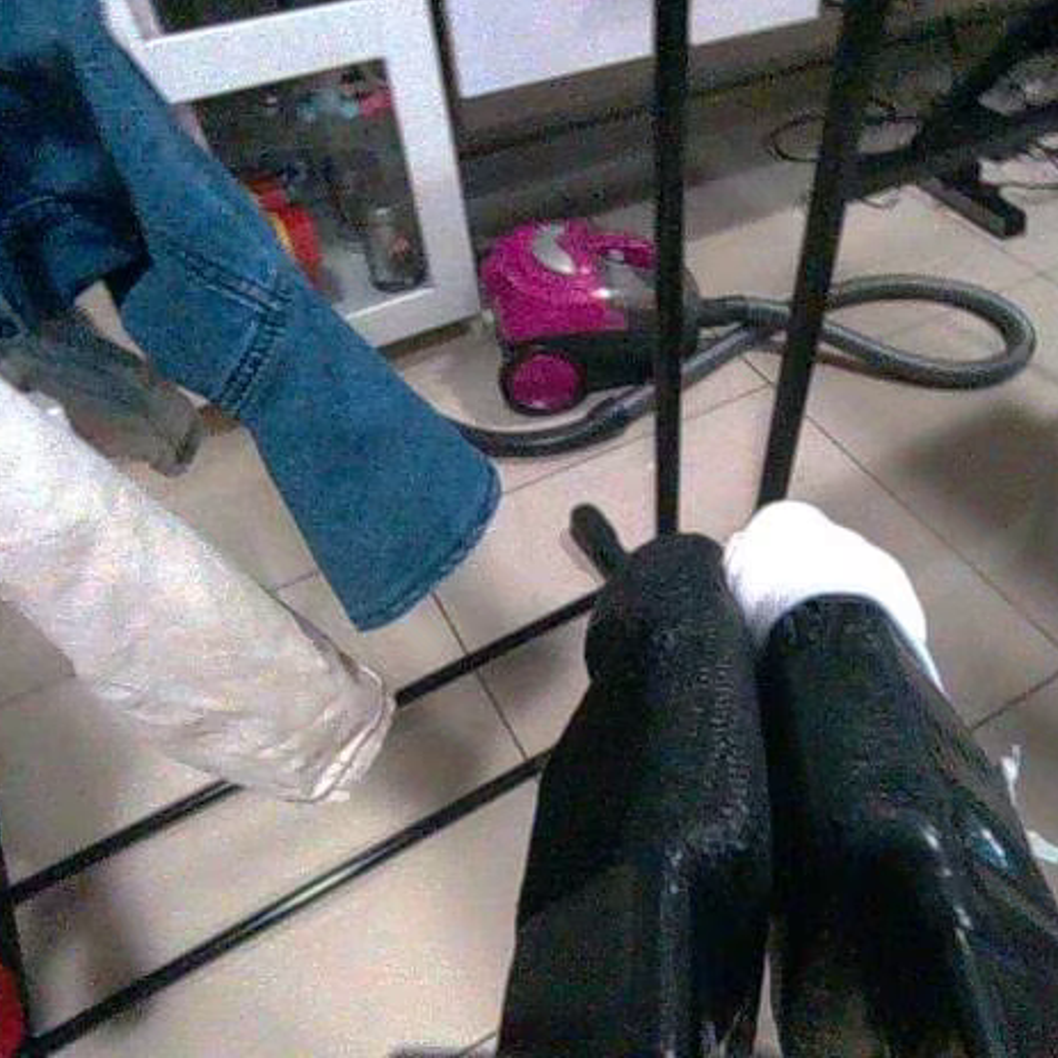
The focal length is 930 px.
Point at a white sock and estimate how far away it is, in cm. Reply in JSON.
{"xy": [789, 556], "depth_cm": 8.1}
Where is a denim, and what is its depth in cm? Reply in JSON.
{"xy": [69, 183], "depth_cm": 36.9}
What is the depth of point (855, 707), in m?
0.066
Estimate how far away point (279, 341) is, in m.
0.372
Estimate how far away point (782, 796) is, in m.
0.066
